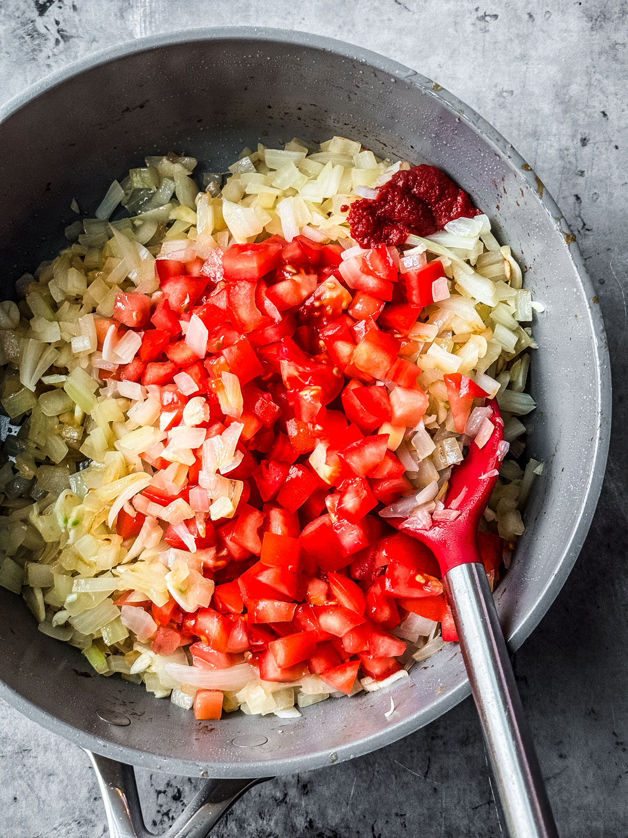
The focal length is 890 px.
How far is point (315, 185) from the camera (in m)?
0.358
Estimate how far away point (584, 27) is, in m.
0.385
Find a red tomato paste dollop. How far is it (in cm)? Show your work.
Pixel: (408, 207)
Edge pixels: (351, 227), (462, 190)
Span in the image = √((462 − 351)² + (227 − 190)²) = 117 px
True span ≈ 4.5 cm
Depth = focal length × true span / span in the image = 890 × 4.5 / 117 = 34.2 cm
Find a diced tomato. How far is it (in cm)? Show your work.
Pixel: (250, 261)
Edge pixels: (224, 270), (280, 251)
Span in the image = √((280 − 224)² + (270 − 251)²) = 59 px
True span ≈ 2.3 cm
Depth = focal length × true span / span in the image = 890 × 2.3 / 59 = 34.7 cm
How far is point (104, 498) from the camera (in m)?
0.342
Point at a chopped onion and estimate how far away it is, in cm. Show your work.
Pixel: (213, 676)
Edge pixels: (167, 674), (258, 678)
Span in the image = √((258 − 167)² + (678 − 674)²) = 91 px
True span ≈ 3.4 cm
Depth = focal length × true span / span in the image = 890 × 3.4 / 91 = 33.3 cm
